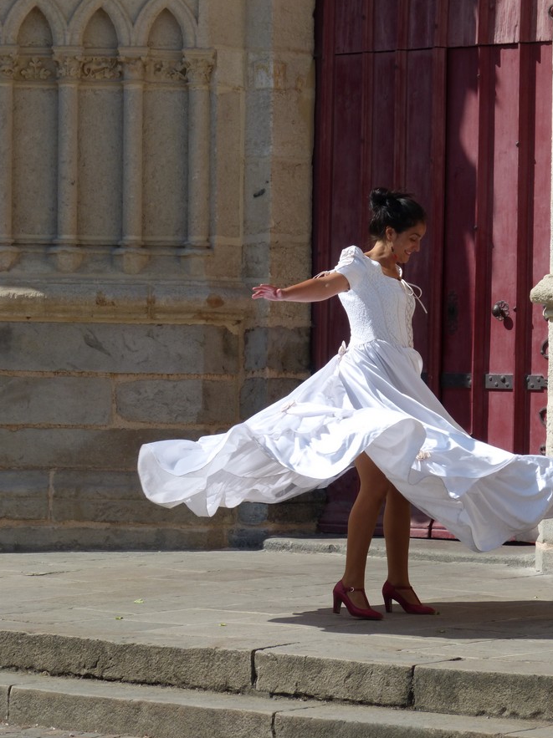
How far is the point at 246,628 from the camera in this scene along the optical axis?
29.7ft

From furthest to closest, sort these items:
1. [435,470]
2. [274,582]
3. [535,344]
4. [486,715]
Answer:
[535,344]
[274,582]
[435,470]
[486,715]

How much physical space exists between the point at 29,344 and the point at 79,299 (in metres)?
0.42

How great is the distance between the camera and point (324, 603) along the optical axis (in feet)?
34.0

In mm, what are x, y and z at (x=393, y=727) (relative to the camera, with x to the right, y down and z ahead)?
(338, 1035, 7313)

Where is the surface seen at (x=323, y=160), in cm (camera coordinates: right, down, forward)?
(27, -120, 1456)

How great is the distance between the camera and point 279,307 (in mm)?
14441

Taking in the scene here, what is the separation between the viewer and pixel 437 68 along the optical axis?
14044 millimetres

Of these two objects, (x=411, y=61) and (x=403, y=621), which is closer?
(x=403, y=621)

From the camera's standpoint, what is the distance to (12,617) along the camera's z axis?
9677 mm

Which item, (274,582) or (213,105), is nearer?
(274,582)

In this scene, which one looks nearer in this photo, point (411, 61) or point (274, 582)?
point (274, 582)

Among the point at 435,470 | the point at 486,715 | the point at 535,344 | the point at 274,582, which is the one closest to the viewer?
the point at 486,715

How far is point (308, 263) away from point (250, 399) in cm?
86

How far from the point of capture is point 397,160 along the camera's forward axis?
1421cm

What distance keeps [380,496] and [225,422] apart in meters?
4.70

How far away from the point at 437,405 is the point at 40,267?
4828mm

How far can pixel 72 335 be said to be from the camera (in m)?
14.3

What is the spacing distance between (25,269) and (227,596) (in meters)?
4.25

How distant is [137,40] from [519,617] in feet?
18.7

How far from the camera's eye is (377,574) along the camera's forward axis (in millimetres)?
12152

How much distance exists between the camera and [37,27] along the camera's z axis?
1453 centimetres

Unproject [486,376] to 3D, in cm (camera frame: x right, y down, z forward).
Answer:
(116, 4, 1394)
